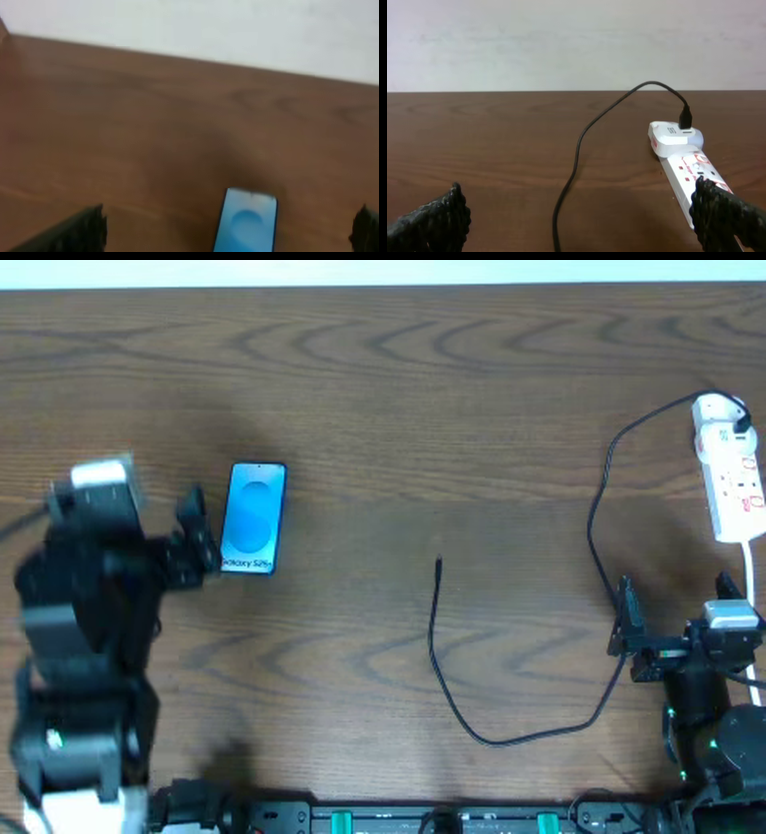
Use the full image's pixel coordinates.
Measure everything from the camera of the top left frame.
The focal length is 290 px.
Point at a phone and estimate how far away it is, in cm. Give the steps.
Position in the image: (245, 244)
Edge pixels: (217, 233), (274, 239)
Apparent size = √((274 − 217)² + (239 − 233)²) = 57 px
Actual size ≈ 7.3 cm
Depth = focal length × actual size ÷ apparent size = 290 × 7.3 ÷ 57 = 37.1 cm
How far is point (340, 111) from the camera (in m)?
0.55
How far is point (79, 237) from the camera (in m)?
0.08
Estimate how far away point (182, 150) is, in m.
0.46
